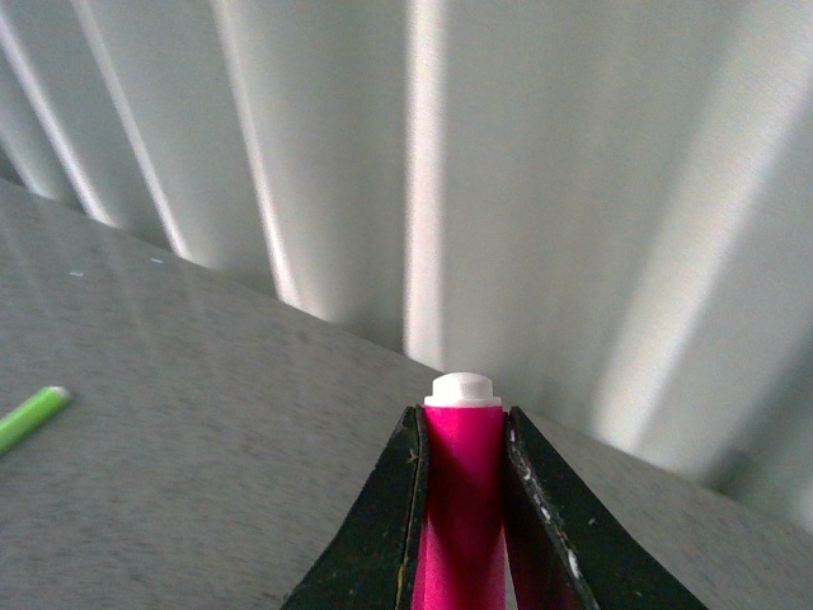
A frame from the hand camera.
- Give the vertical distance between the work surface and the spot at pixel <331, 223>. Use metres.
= 0.08
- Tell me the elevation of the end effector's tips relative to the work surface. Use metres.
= 0.21
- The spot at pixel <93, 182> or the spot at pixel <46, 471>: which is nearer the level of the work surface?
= spot at pixel <46, 471>
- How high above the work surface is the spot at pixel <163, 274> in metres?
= 0.00
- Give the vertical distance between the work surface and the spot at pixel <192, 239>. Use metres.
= 0.03
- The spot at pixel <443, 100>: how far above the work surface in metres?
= 0.21
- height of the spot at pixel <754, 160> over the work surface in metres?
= 0.21
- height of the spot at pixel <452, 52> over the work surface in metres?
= 0.23
